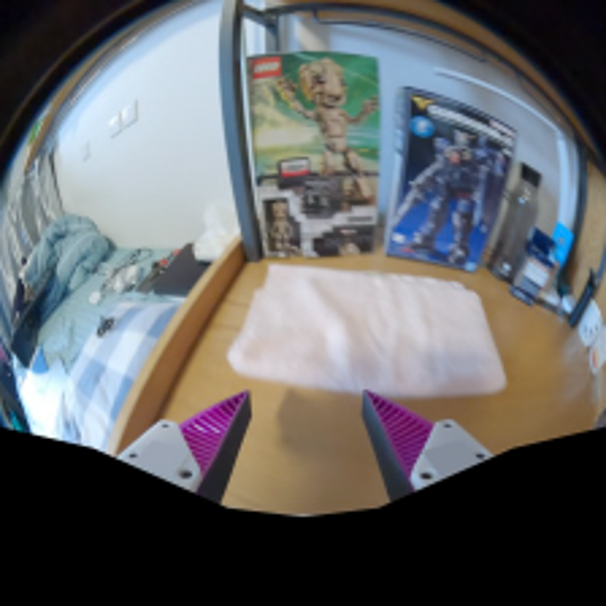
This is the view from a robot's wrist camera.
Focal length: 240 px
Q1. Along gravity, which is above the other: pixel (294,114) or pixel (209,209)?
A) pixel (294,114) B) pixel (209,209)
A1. A) pixel (294,114)

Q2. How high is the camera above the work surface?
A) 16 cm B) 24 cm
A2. B) 24 cm

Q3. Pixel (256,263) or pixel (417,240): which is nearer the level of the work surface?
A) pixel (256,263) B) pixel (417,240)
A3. A) pixel (256,263)

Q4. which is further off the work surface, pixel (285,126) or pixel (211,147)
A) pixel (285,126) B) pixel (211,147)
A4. A) pixel (285,126)

